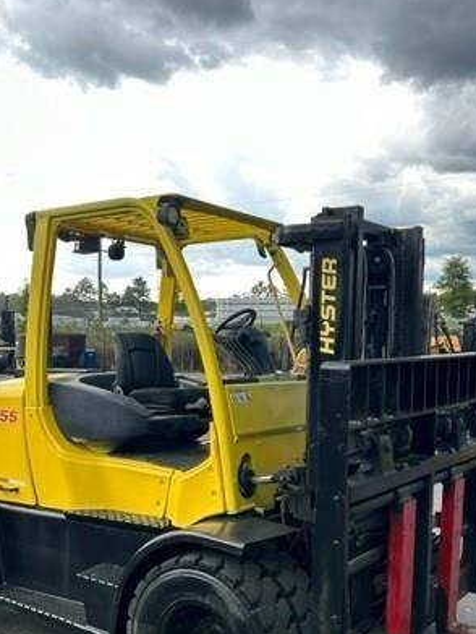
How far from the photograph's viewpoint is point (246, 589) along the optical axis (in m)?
3.17

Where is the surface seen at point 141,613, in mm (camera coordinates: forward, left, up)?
(3423, 429, -1320)

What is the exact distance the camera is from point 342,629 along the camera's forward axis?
10.1 feet

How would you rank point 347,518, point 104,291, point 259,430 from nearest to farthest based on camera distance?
point 347,518 → point 259,430 → point 104,291

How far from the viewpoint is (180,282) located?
364 cm

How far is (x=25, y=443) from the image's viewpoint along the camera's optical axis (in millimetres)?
4217

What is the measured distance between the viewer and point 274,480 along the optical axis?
347 cm

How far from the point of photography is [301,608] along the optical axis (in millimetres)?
3261

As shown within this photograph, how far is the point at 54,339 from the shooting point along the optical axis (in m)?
4.22

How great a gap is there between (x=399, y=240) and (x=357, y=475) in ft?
3.89

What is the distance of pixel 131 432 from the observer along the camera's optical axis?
3.93 m

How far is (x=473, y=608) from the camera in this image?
4978 mm

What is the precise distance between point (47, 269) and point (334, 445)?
1914mm

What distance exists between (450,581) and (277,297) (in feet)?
5.98

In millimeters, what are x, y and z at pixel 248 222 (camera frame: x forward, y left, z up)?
(4386, -55, 505)

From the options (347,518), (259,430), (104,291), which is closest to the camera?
(347,518)

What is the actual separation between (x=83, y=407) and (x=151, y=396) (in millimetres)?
359

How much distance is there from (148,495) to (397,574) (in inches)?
47.6

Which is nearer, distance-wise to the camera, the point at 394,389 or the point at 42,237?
the point at 394,389

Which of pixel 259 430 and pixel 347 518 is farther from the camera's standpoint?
pixel 259 430

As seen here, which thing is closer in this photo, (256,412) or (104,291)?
(256,412)

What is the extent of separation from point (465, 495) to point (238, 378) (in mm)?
1580

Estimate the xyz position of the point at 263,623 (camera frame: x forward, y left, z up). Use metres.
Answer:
(3.11, -0.10, -1.23)
